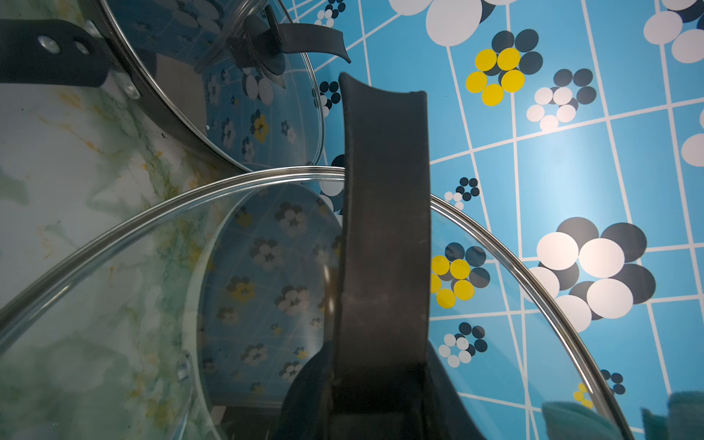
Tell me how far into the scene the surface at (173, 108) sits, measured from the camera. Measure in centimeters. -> 20.5 cm
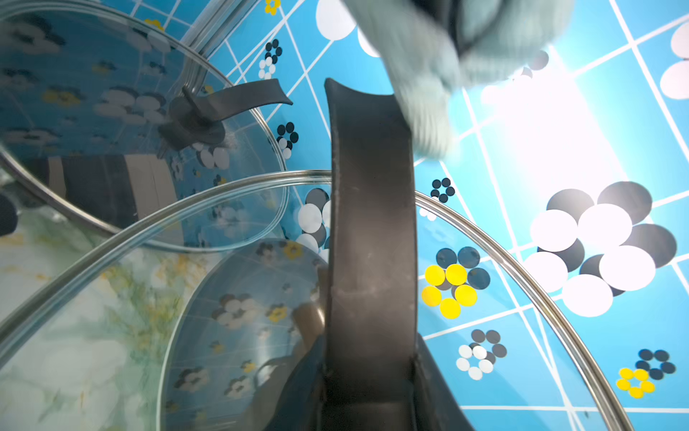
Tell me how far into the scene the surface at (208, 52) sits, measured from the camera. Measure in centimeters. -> 52.7 cm
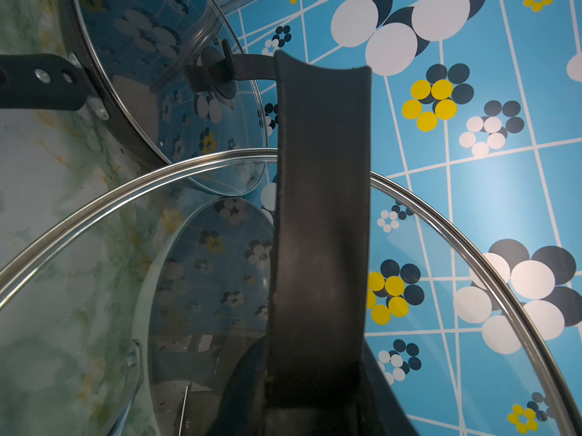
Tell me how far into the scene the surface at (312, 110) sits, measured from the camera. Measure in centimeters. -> 8.6 cm
